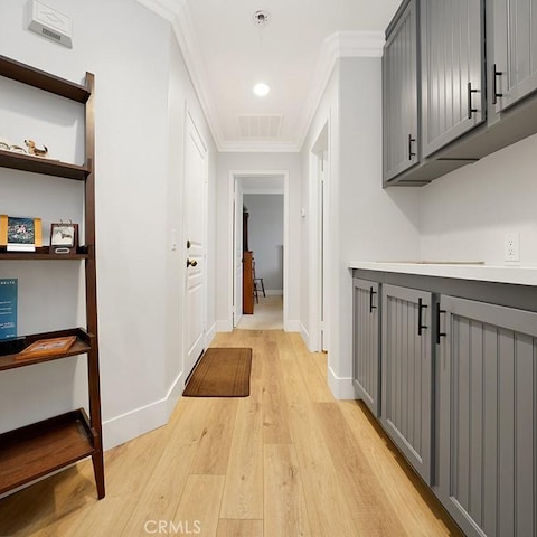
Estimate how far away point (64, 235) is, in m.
1.285
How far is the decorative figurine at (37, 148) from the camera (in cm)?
123.6
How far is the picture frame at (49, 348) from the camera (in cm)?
117.1
